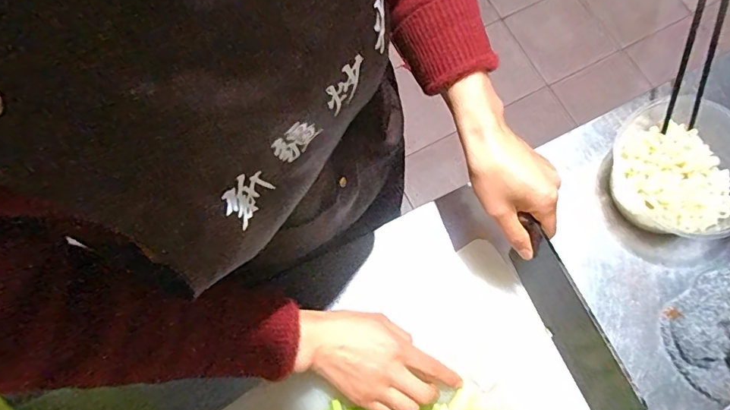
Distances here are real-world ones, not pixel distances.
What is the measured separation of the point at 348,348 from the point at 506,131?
24.9 centimetres

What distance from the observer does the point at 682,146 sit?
0.49 meters

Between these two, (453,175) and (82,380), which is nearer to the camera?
(82,380)

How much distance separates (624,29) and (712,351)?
5.018 feet

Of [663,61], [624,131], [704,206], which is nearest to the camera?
[704,206]

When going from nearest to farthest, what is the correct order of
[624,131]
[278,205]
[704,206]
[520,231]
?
[278,205] < [520,231] < [704,206] < [624,131]

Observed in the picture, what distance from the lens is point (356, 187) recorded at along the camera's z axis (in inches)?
17.64

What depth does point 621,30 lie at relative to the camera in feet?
5.30

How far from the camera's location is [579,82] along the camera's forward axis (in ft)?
5.53

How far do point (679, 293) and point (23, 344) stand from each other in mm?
617

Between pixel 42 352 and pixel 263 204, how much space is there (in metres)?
0.18

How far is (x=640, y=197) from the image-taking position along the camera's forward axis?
50.2 cm

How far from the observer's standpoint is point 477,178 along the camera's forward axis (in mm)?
401

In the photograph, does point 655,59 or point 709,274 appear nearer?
point 709,274

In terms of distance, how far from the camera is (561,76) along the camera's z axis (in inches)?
67.50

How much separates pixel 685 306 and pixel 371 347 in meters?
0.37

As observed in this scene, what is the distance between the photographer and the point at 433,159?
61.90 inches

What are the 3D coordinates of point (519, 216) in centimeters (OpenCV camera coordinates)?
(14.3, 1.1, 41.0)

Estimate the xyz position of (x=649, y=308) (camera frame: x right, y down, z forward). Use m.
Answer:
(0.336, 0.122, 0.503)

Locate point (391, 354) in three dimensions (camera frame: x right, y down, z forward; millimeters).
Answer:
(27, 144, 435)

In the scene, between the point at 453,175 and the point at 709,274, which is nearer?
the point at 709,274

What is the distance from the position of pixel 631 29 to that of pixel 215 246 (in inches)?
71.71

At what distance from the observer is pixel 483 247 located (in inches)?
21.15
